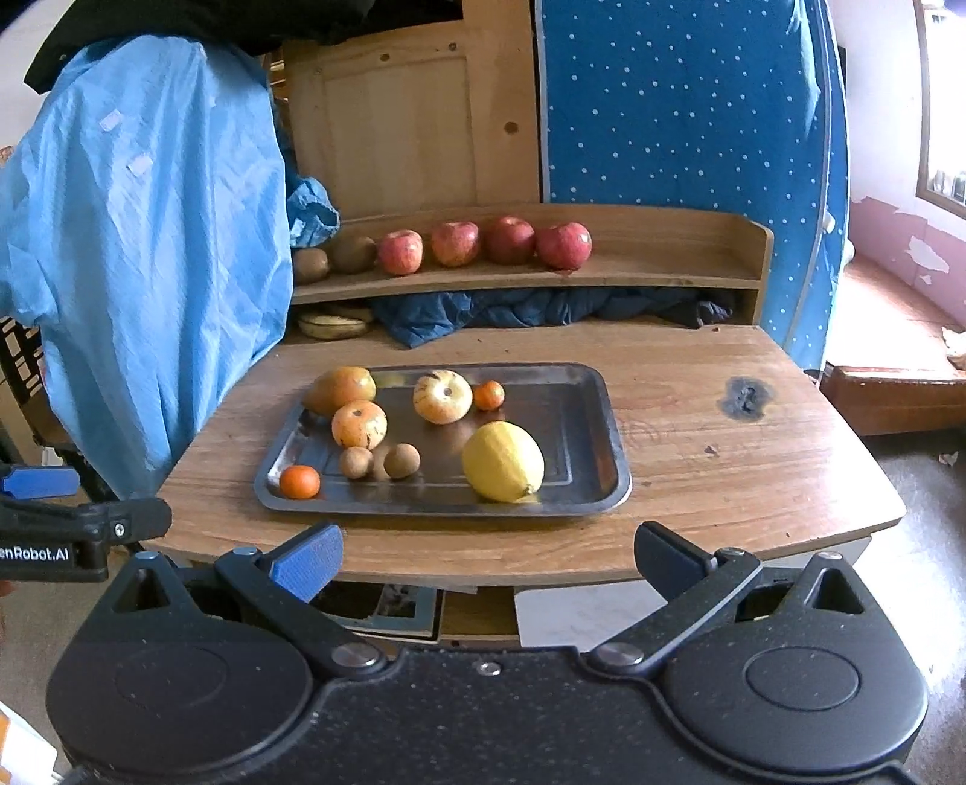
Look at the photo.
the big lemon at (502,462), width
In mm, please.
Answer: Around 56 mm, I'd say.
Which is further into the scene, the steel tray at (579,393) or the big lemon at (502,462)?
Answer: Probably the steel tray.
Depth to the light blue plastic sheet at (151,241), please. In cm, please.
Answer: Looks like 34 cm.
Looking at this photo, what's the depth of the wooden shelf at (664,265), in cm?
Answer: Roughly 55 cm from the viewpoint.
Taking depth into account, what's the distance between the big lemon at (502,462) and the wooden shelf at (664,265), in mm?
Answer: My estimate is 401 mm.
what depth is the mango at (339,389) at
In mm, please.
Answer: Its depth is about 399 mm.
